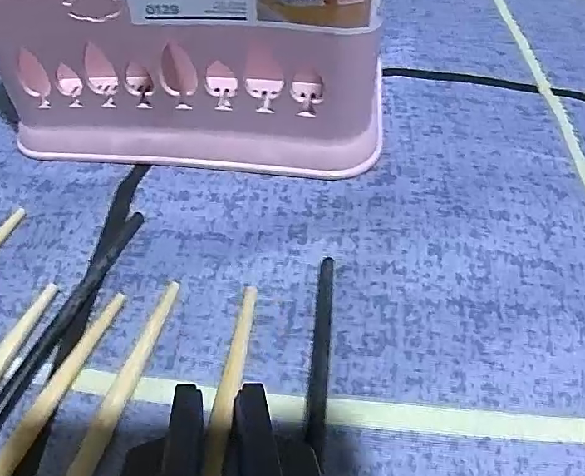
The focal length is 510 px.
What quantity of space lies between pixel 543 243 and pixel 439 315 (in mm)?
49

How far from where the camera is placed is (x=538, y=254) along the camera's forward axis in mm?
154

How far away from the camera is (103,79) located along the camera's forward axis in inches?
6.30

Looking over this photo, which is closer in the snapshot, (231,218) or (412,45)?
(231,218)

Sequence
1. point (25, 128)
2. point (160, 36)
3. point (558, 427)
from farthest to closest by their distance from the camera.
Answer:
1. point (25, 128)
2. point (160, 36)
3. point (558, 427)

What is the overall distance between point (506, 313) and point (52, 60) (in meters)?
0.167

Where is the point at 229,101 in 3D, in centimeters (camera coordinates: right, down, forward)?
(-2.0, -4.5, 16.3)

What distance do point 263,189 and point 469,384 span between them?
0.090 metres

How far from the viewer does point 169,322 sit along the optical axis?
139mm

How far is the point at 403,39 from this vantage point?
23.7 centimetres

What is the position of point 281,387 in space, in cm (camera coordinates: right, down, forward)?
(-0.2, 3.8, 12.7)

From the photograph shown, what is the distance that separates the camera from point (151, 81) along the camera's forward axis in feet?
0.524

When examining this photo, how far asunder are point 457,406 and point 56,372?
108 mm

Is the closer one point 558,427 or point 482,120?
point 558,427

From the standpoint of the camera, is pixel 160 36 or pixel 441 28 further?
pixel 441 28

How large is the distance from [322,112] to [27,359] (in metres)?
0.118

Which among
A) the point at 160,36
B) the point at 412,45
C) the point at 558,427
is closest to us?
the point at 558,427

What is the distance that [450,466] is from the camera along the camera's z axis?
11.4 cm

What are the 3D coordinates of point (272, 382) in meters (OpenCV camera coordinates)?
(-0.005, 0.037, 0.128)

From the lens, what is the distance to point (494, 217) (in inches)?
6.40

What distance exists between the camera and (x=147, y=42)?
14.7 cm

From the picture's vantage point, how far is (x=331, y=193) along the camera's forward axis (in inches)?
6.65
